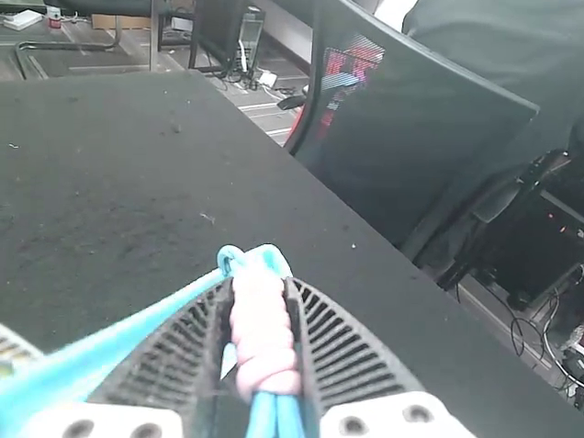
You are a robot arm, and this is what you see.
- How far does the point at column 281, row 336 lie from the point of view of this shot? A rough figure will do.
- approx. 11 centimeters
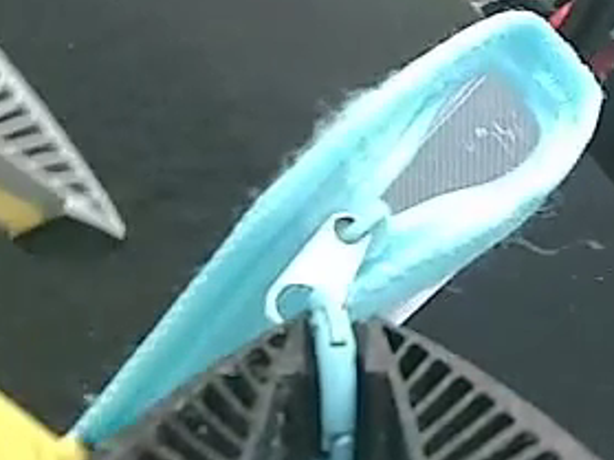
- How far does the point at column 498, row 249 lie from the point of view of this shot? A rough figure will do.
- approx. 49 centimeters
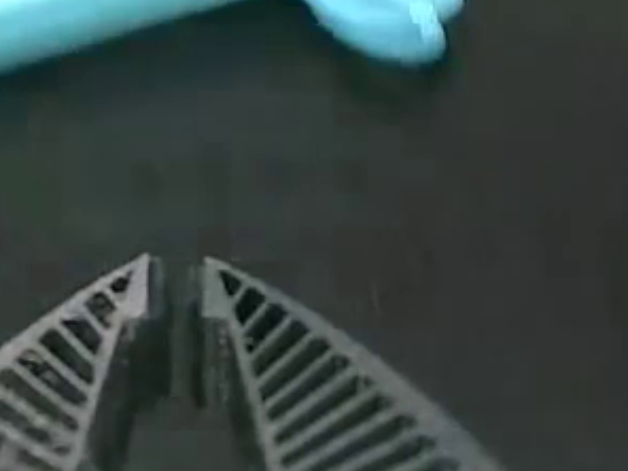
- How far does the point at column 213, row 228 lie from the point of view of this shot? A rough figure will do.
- approx. 20 centimeters
